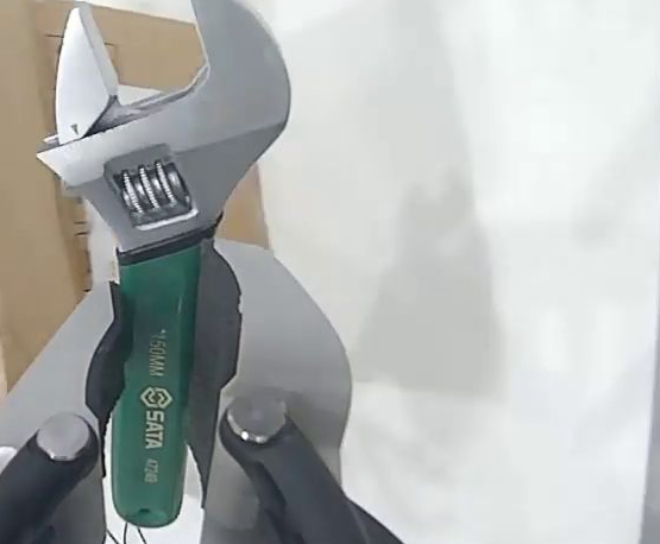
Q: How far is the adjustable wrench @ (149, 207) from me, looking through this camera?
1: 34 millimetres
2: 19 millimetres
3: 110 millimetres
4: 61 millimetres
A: 3
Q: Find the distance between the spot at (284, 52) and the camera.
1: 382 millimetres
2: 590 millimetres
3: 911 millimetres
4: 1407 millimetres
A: 1
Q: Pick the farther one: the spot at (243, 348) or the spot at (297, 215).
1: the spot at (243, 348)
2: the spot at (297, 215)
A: 2
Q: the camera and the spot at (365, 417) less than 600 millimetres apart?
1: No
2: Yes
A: 2
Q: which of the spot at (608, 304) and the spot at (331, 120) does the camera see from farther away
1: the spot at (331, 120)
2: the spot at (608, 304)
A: 1
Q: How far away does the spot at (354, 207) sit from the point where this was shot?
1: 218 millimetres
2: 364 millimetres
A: 2
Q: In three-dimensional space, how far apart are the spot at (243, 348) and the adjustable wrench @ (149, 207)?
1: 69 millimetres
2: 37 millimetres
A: 2
